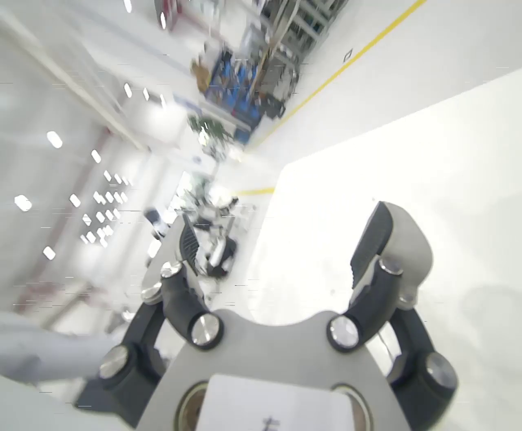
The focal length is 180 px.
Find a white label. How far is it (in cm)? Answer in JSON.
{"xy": [236, 403], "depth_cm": 4.2}
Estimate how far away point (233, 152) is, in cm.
573.1
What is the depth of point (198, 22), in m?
4.977
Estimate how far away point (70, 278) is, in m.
4.961
